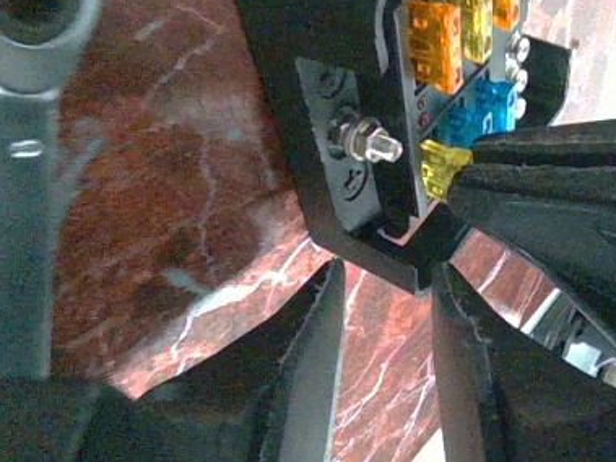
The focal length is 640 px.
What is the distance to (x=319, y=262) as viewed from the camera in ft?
0.576

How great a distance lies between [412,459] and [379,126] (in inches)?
9.10

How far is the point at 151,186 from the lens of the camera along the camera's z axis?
0.119m

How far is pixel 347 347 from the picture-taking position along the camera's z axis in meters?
0.208

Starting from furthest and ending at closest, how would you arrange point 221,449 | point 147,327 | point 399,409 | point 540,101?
1. point 399,409
2. point 540,101
3. point 147,327
4. point 221,449

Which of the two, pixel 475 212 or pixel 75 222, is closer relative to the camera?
pixel 75 222

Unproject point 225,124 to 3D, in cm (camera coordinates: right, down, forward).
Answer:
(-1.6, -2.1, 12.7)

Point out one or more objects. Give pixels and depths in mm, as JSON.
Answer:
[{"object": "yellow fuse", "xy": [438, 168], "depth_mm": 141}]

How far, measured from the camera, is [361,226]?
0.154m

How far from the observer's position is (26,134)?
90mm

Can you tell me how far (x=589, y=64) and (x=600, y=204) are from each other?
23.0 centimetres

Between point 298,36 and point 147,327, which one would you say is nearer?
point 298,36

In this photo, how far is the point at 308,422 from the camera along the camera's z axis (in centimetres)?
9.0

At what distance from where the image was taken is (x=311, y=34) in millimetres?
107

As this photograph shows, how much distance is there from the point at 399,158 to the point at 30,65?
0.077m

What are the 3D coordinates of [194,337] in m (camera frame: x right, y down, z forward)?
(-0.025, 0.023, 0.146)

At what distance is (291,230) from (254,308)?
0.021 metres

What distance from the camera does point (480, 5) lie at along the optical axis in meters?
0.121
